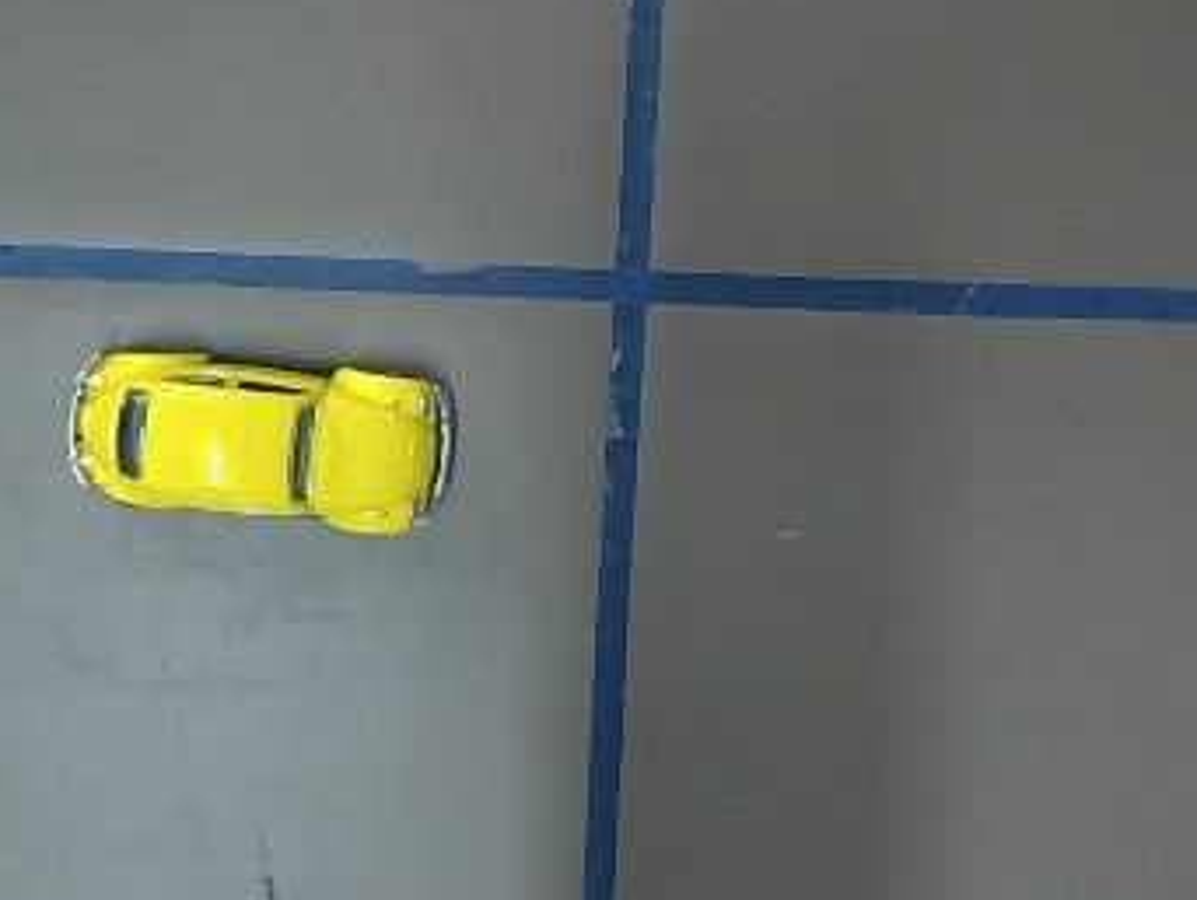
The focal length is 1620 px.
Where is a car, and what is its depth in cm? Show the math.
Pixel: (176, 432)
Opposite edges: (70, 415), (448, 462)
Size in the image = √((448 - 70)² + (462 - 415)²) = 381 px
Real size ≈ 11.3 cm
Depth = focal length · real size / size in the image = 1620 · 11.3 / 381 = 48.0 cm
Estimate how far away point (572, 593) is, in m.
0.501
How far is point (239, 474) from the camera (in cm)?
46.2
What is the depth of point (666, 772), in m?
0.504
